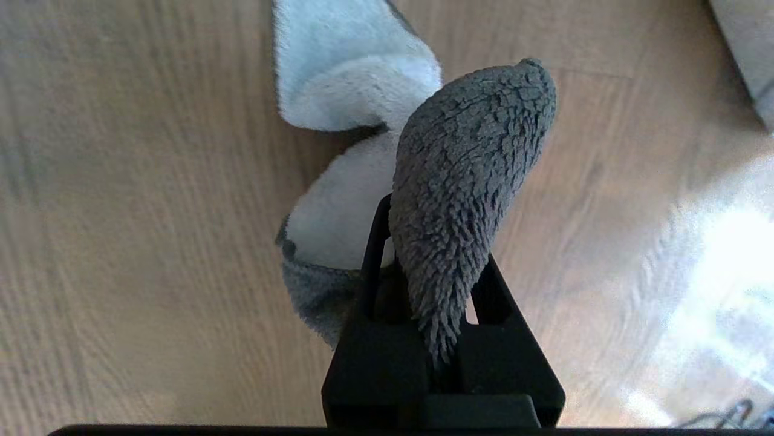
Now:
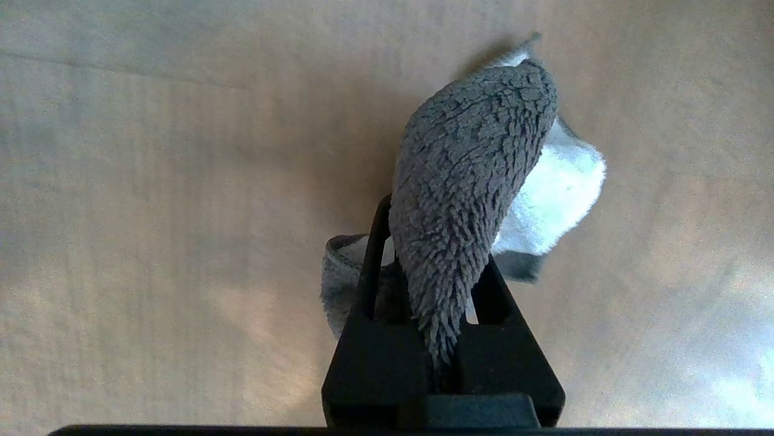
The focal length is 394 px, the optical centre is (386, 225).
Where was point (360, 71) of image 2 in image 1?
out of view
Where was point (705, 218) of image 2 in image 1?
[562, 115]
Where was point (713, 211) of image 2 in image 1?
[569, 108]
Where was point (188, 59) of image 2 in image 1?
out of view
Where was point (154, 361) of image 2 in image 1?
out of view
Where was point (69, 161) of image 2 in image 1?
out of view
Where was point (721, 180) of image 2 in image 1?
[571, 74]
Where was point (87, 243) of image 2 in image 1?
out of view
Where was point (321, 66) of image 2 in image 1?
out of view
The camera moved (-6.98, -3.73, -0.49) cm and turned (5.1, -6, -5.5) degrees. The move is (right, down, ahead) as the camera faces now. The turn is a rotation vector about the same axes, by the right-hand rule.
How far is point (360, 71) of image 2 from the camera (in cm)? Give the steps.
In image 1: out of view, so can't triangulate
Depth by eye ≈ 18.2 cm
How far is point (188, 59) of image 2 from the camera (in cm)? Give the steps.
In image 1: out of view, so can't triangulate
Depth by eye ≈ 16.0 cm
